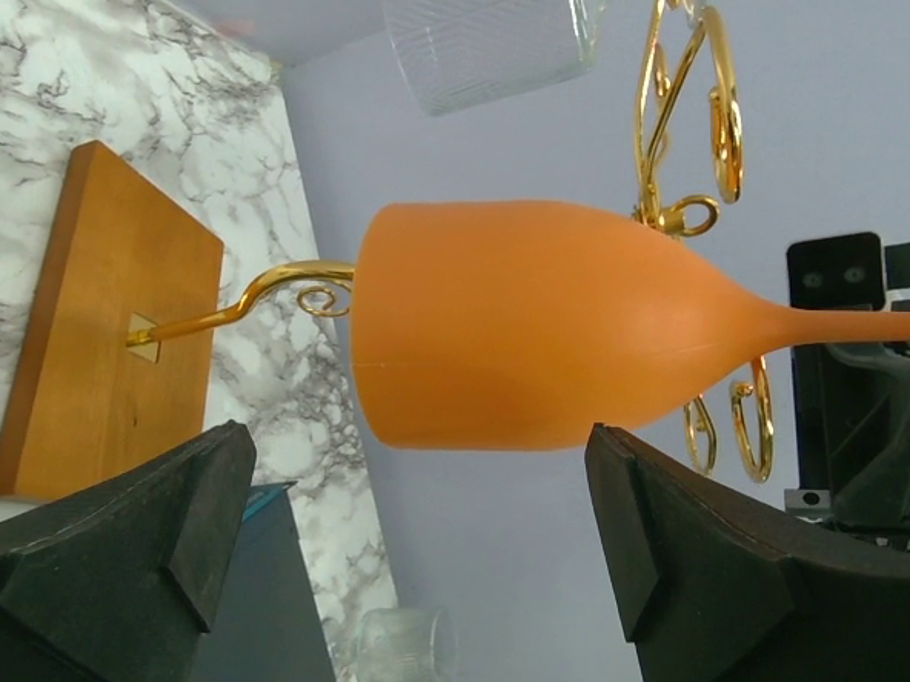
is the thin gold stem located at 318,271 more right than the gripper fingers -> No.
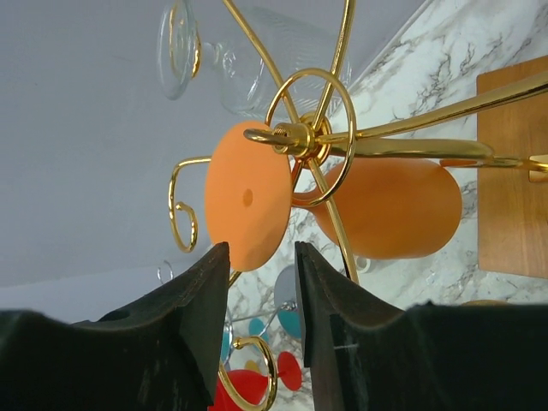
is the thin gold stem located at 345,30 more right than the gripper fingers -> Yes.
